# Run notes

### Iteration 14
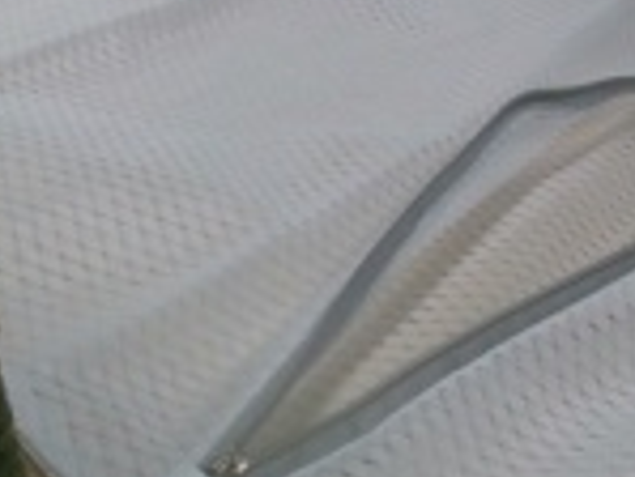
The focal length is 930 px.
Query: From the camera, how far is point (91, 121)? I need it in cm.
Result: It's 34.3 cm away.

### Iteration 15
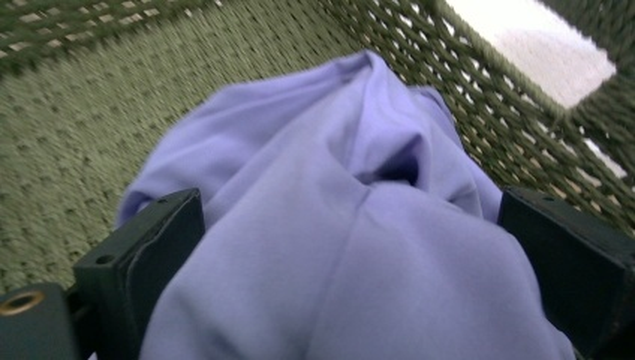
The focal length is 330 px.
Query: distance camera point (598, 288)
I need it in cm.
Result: Close to 6.3 cm.
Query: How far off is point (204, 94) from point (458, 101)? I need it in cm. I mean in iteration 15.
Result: Straight line: 15.4 cm.
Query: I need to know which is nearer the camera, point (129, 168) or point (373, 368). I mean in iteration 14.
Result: Point (373, 368) is closer to the camera.

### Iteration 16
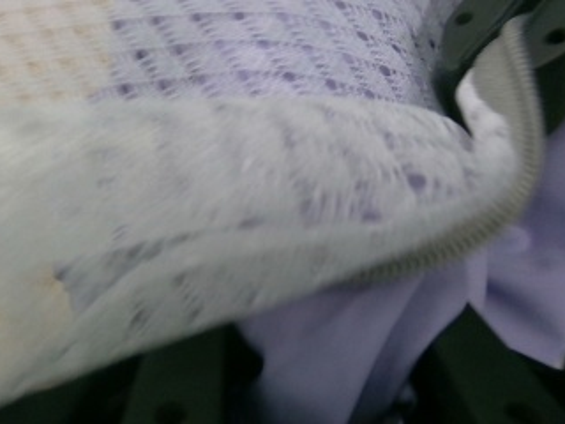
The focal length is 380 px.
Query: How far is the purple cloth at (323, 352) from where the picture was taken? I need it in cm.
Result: Roughly 6.5 cm.

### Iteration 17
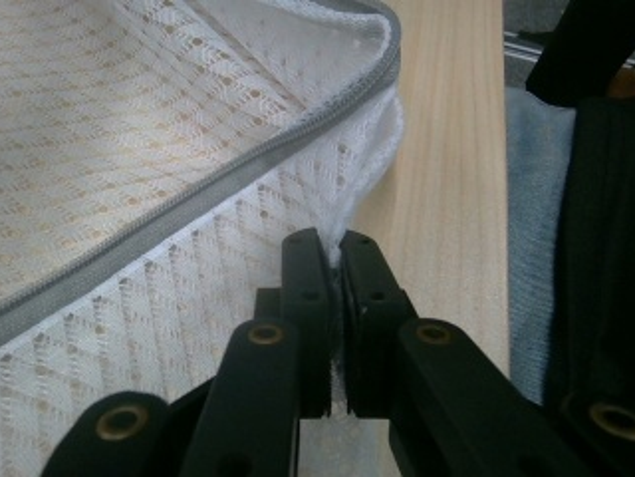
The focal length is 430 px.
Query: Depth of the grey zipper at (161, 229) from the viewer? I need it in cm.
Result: It's roughly 10.1 cm from the lens.
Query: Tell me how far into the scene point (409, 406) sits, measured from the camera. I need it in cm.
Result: I'd estimate 6.6 cm.
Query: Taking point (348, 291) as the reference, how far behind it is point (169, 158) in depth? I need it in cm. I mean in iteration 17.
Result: 4.5 cm, approximately.
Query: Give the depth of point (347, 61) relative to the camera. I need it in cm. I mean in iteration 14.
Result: That's 39.9 cm.
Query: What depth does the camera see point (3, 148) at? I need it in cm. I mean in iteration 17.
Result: That's 11.5 cm.
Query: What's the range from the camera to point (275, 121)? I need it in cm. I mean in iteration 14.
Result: 35.6 cm, roughly.
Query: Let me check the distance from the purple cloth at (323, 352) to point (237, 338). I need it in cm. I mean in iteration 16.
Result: They're about 1.5 cm apart.
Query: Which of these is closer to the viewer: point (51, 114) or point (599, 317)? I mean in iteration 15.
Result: point (599, 317)
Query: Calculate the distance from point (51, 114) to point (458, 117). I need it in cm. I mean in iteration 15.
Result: I get 23.7 cm.
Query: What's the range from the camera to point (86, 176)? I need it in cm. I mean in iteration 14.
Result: Maybe 31.5 cm.
